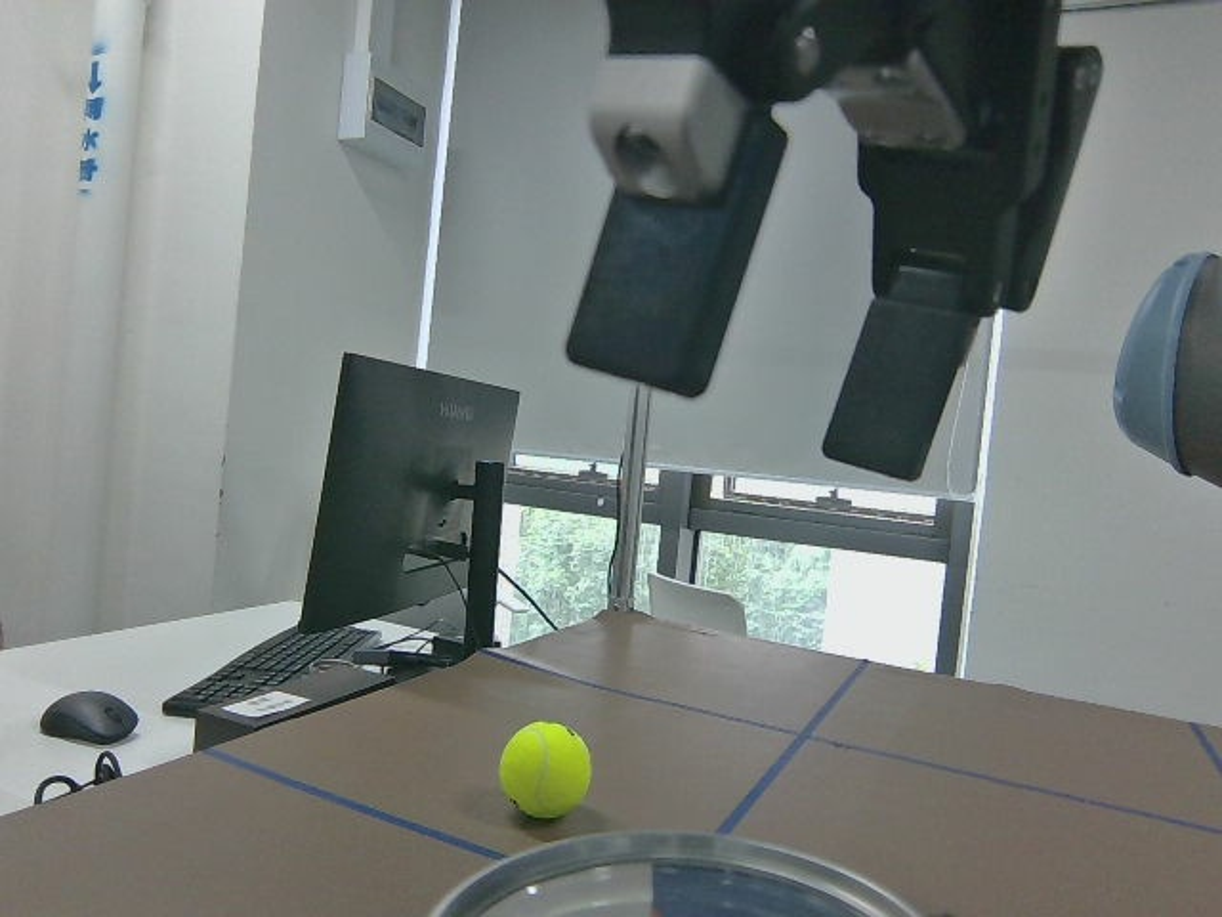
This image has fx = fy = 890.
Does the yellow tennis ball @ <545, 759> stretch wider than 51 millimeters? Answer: yes
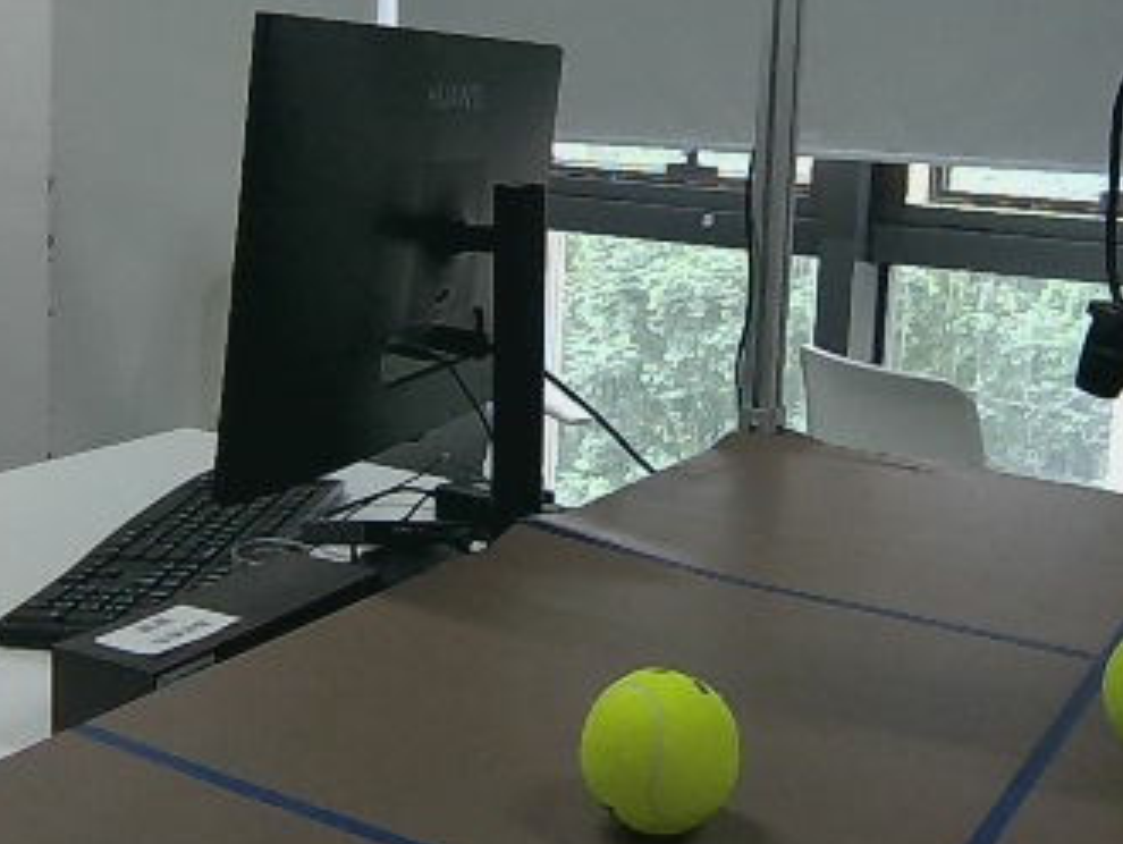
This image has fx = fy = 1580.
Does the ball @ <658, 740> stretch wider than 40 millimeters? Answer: yes
